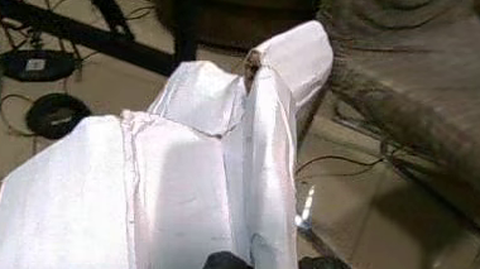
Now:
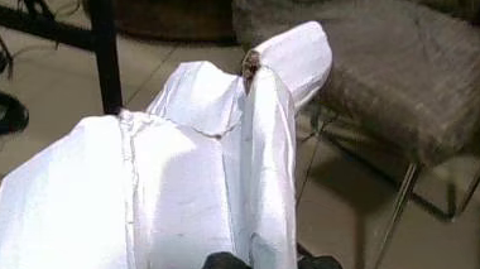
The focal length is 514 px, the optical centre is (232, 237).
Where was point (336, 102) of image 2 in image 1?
[420, 142]
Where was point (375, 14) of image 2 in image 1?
[467, 45]
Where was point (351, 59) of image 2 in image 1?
[440, 97]
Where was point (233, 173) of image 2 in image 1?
moved
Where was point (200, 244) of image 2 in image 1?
moved
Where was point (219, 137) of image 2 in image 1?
moved
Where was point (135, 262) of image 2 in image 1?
moved
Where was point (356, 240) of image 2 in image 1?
out of view
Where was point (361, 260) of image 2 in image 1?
out of view
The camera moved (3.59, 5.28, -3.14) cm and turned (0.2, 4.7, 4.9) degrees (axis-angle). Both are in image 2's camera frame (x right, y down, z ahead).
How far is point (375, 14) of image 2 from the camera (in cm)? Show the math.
Same point in image 1: (467, 45)
Lens distortion: small
Corrected for the turn = (467, 45) rotated by (-0.2, -4.7, -4.9) degrees = (401, 36)
Disparity in x = 401 - 375 = 26 px
Pixels from centre = 401 - 232 = 169 px
Depth = (focal length * move right - pixels from centre * move ahead) / disparity = (514 * 3.59 - 169 * (-3.14)) / 26 = (1845.26 - (-530.66)) / 26 = 2375.92 / 26 = 91.4 cm
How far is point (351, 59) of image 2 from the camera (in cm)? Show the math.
Same point in image 1: (440, 97)
Lens distortion: small
Corrected for the turn = (440, 97) rotated by (-0.2, -4.7, -4.9) degrees = (380, 88)
Disparity in x = 380 - 351 = 29 px
Pixels from centre = 380 - 232 = 148 px
Depth = (focal length * move right - pixels from centre * move ahead) / disparity = (514 * 3.59 - 148 * (-3.14)) / 29 = (1845.26 - (-464.72)) / 29 = 2309.98 / 29 = 79.7 cm
